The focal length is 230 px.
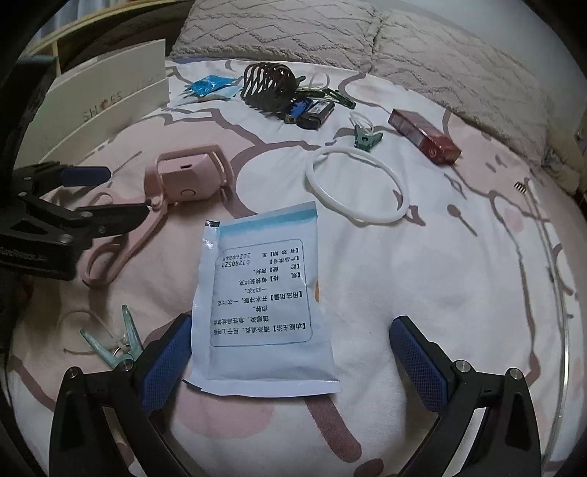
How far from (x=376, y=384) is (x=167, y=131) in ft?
0.93

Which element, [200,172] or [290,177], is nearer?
[200,172]

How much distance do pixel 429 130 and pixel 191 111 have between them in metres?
0.30

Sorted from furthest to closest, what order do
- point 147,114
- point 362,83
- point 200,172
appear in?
point 362,83 → point 147,114 → point 200,172

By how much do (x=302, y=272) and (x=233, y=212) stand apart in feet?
0.20

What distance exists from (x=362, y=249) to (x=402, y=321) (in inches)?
1.86

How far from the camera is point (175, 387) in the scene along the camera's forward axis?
0.07m

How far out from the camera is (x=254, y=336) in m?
0.09

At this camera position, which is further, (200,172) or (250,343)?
(200,172)

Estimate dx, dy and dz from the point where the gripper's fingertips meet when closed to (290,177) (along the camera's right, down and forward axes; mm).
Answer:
(-5, -89, 23)

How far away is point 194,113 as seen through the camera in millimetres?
225

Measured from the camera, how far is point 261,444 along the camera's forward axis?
66 mm

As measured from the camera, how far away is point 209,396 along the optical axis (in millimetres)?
75

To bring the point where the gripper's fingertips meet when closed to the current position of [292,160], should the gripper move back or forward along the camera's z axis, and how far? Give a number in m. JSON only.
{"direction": "forward", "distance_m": 0.036}

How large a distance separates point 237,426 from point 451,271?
0.15 m

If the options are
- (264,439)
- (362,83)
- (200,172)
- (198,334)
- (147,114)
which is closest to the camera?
(264,439)

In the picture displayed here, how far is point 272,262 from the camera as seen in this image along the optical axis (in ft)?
0.35

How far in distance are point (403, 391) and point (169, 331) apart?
0.11 m

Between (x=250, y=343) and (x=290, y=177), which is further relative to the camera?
(x=290, y=177)

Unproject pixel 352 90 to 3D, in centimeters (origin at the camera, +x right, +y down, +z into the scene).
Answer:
(9.1, -26.4, 29.0)

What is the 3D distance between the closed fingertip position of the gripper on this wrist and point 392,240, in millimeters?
73

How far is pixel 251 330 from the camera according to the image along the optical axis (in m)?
0.09

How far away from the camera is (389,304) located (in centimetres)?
10.7

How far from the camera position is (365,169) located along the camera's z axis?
6.67 inches

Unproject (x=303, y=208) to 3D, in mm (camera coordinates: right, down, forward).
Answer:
(4, -24, 125)

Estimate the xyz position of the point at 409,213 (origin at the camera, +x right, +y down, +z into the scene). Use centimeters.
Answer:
(8.3, -2.9, 14.9)

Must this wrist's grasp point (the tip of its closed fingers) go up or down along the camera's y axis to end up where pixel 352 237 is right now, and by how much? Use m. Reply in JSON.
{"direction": "up", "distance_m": 0.045}
